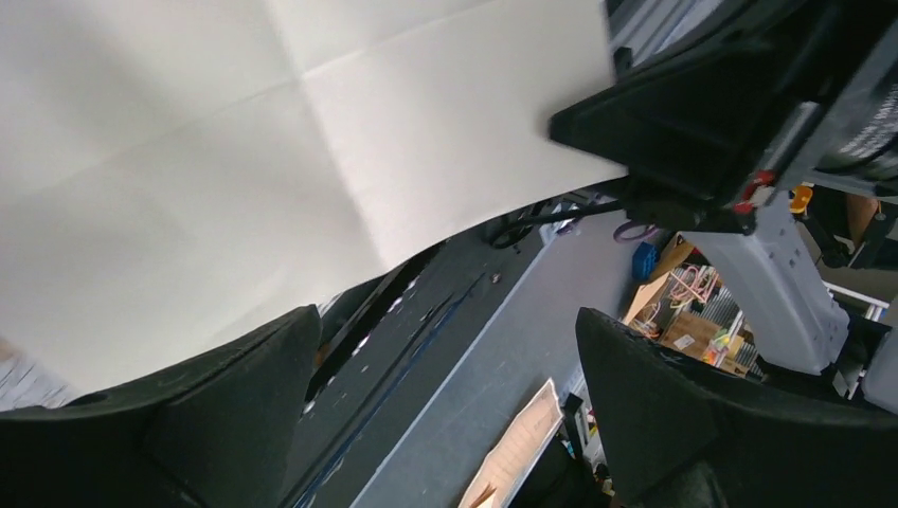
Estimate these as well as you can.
Is the letter at (265,159) beyond where the jaws end up after a 3 cm advance along their pointing direction?
[A] No
[B] Yes
B
What lateral offset separates the letter at (265,159) from the gripper's fingertips?
[A] left by 7.9 cm
[B] right by 7.9 cm
A
